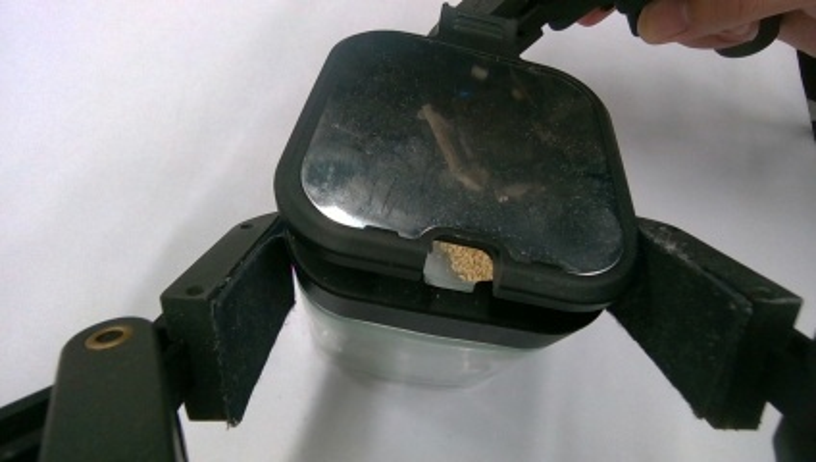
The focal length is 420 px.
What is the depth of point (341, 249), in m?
0.070
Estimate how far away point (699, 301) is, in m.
0.072
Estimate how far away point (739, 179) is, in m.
0.228
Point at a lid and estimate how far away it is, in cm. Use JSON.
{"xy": [451, 149], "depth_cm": 8.2}
